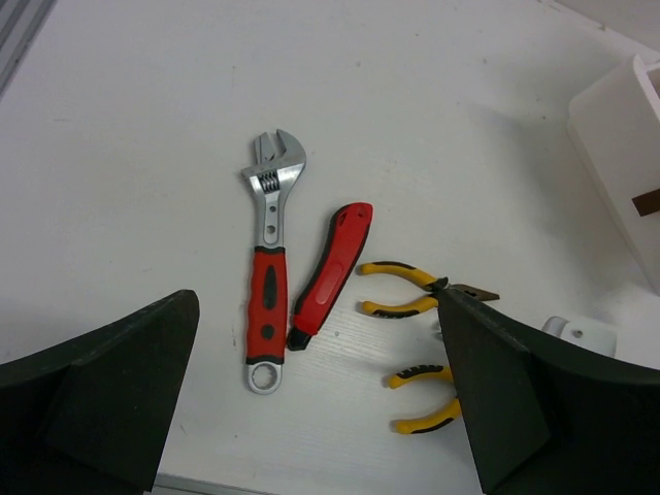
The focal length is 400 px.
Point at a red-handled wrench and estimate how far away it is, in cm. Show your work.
Pixel: (271, 177)
Edges: (249, 386), (278, 130)
Span in the image = √((278 − 249)² + (386 − 130)²) = 258 px
True span ≈ 24.9 cm
Depth = focal length × true span ÷ span in the image = 400 × 24.9 ÷ 258 = 38.6 cm
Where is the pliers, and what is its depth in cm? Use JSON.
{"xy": [425, 281], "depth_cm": 41.4}
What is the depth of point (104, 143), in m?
0.373
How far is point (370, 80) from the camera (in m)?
0.466
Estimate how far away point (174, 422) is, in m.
0.335
